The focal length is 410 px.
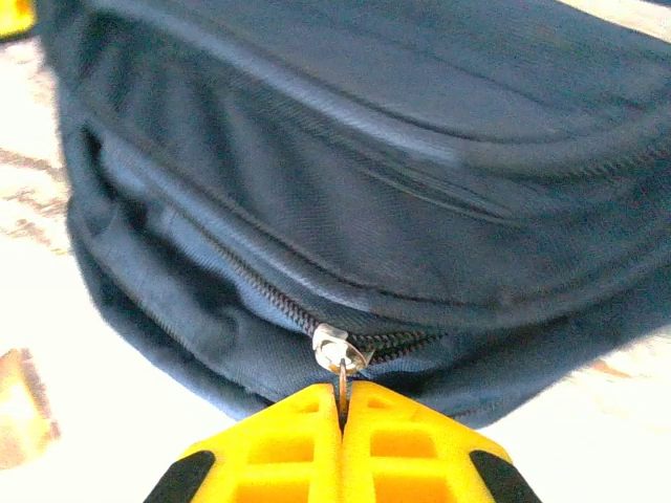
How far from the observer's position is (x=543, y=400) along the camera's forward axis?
196 millimetres

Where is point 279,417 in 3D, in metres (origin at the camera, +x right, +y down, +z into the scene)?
(-0.011, 0.031, 0.076)

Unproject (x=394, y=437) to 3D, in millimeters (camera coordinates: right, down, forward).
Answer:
(10, 33, 72)

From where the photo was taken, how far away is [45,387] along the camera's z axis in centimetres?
26.8

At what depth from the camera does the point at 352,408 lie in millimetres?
80

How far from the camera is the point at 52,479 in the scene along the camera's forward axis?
252 millimetres

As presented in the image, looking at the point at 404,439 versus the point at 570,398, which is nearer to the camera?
the point at 404,439

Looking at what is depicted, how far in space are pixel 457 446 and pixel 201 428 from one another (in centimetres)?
20.9

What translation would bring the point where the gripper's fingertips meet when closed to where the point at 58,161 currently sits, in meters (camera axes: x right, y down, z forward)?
(-0.213, -0.104, 0.215)

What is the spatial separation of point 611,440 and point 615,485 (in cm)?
1.9

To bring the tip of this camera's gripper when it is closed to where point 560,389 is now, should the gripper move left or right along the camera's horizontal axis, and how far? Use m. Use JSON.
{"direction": "right", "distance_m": 0.106}

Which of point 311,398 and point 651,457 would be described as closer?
point 311,398

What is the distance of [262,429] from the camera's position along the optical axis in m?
0.072

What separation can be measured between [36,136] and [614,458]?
43.1cm

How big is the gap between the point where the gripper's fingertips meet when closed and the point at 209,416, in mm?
171

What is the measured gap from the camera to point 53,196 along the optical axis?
303mm

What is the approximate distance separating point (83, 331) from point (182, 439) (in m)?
0.103

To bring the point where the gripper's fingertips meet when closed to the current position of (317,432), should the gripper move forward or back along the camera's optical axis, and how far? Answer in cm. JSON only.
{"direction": "back", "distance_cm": 2.3}

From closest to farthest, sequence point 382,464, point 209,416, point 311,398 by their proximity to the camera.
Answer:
point 382,464 < point 311,398 < point 209,416

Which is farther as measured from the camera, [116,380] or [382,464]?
[116,380]

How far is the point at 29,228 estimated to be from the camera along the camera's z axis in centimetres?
30.2

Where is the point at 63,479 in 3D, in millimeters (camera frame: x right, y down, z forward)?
(-169, 140, 250)

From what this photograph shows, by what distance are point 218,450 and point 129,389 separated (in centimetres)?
22.4

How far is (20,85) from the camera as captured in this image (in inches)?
13.32

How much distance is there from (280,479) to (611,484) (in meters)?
0.194

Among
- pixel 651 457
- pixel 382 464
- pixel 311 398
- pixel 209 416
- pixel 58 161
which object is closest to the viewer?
pixel 382 464

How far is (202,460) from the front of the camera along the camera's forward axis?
0.062 metres
